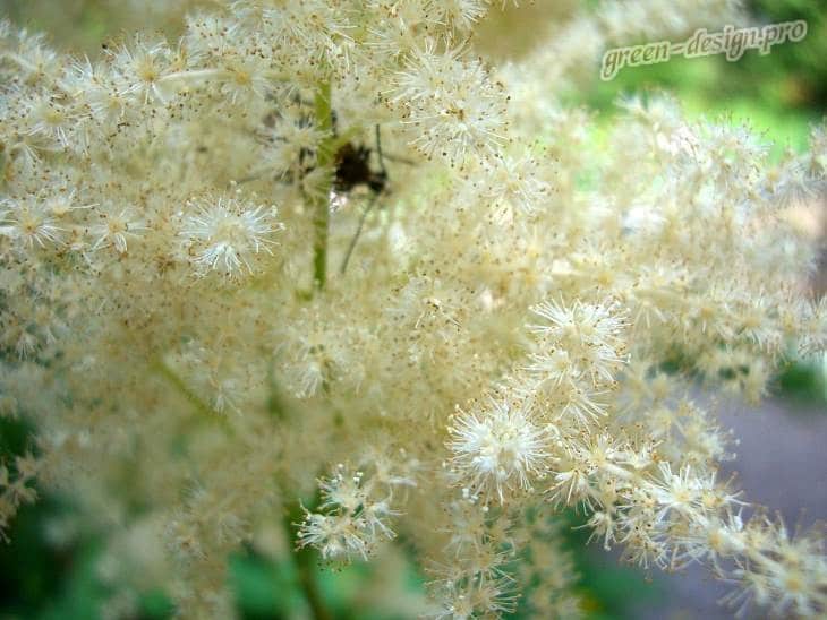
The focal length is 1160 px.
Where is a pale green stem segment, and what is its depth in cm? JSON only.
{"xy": [324, 186], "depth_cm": 11.5}
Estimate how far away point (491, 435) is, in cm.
9.6
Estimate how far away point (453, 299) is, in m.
0.11
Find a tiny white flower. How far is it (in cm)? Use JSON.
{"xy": [499, 447], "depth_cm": 9.5}
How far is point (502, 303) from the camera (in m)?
0.11
